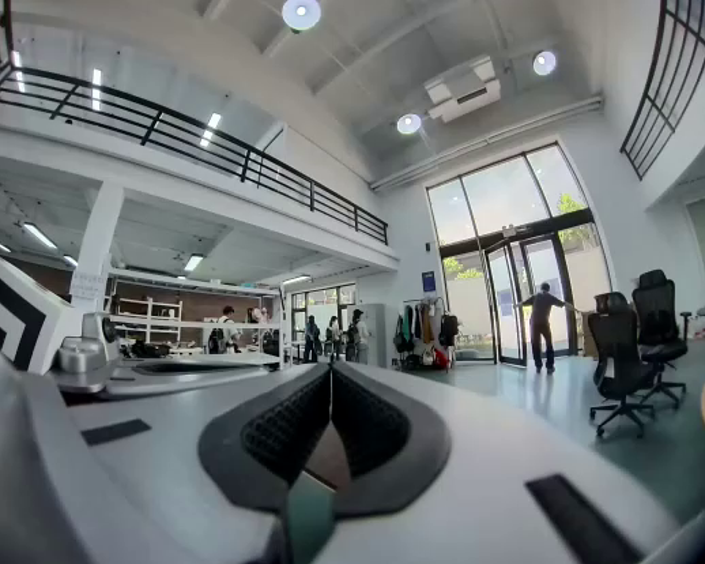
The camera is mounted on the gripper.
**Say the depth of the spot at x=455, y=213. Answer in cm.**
It's roughly 456.2cm from the lens.

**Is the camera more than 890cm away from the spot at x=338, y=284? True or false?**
false

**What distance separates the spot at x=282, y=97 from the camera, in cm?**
Maybe 296.1cm.

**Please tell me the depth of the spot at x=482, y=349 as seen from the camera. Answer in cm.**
Maybe 411.6cm.

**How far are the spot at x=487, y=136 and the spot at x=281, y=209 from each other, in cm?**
They're about 458.1cm apart.

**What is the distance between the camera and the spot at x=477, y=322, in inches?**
Depth: 166.5in.

